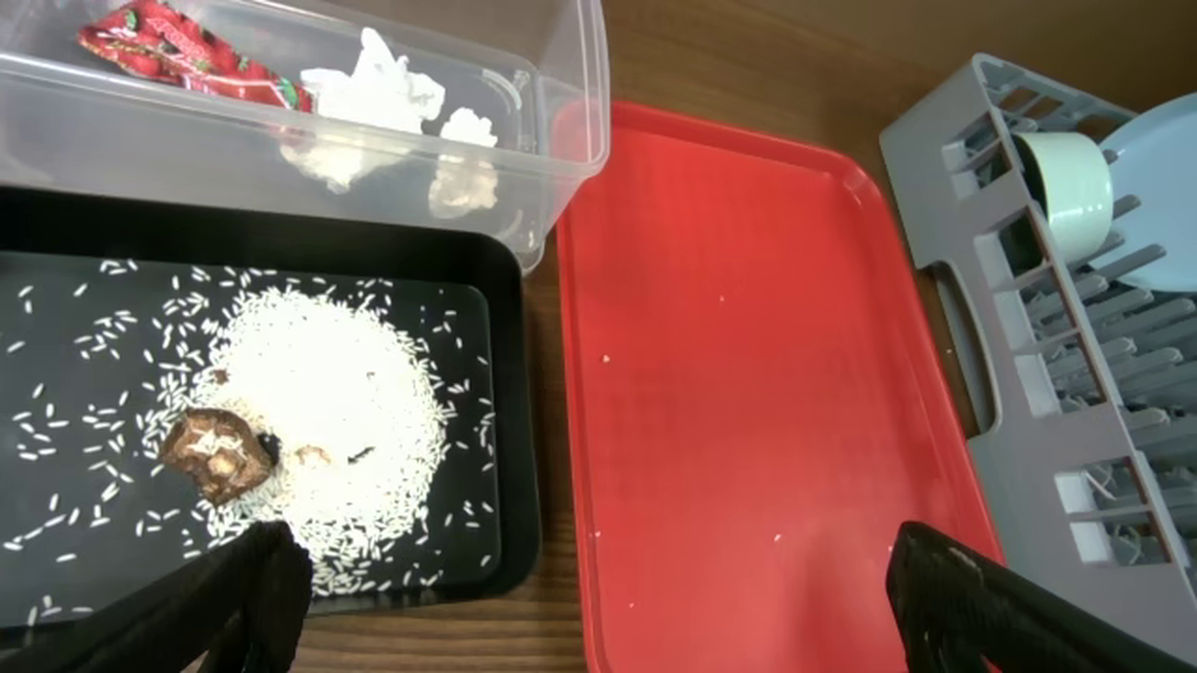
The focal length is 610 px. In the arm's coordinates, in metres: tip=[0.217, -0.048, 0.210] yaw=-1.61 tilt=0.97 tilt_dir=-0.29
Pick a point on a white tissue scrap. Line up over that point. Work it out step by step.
White tissue scrap: pixel (468, 180)
Where the gripper would land: (434, 611)
Gap right in the picture ~ -0.017 m, after correcting for the viewing angle (in raw pixels, the point is right of the landing spot)
Gap up in the picture ~ 0.184 m
Picture right, in the arm's axes = (cos(yaw), sin(yaw)) = (cos(-1.61), sin(-1.61)) = (-0.039, -0.999)
Picture up, in the arm's axes = (-sin(yaw), cos(yaw)) = (0.999, -0.039)
Move = gap right * picture right + gap up * picture up = -0.017 * (-0.039, -0.999) + 0.184 * (0.999, -0.039) = (0.184, 0.010) m
Goal = tip + move = (0.217, -0.048) + (0.184, 0.010) = (0.401, -0.038) m
Distance to move = sqrt(0.184**2 + 0.010**2) = 0.184 m
Lined up already (within 0.02 m)? 0.184 >= 0.02, so no
